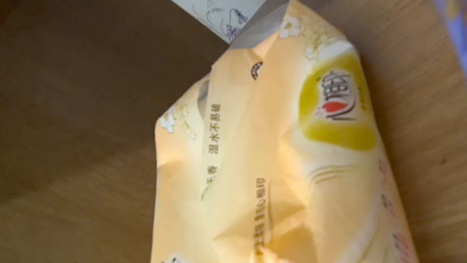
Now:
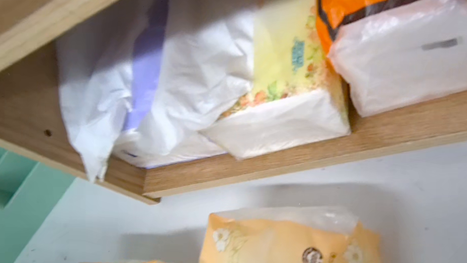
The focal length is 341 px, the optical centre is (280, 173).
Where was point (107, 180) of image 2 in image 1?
out of view
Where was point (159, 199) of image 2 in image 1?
out of view
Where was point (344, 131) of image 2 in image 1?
out of view
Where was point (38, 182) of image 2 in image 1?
out of view
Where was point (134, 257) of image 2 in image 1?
out of view
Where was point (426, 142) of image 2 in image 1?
out of view
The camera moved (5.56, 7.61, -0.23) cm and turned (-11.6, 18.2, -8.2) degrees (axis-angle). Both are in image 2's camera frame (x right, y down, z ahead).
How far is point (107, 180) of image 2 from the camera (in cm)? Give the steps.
Same point in image 1: out of view, so can't triangulate
Depth ≈ 27.4 cm
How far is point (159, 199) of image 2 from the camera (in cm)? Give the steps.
Same point in image 1: out of view, so can't triangulate
Depth ≈ 31.3 cm
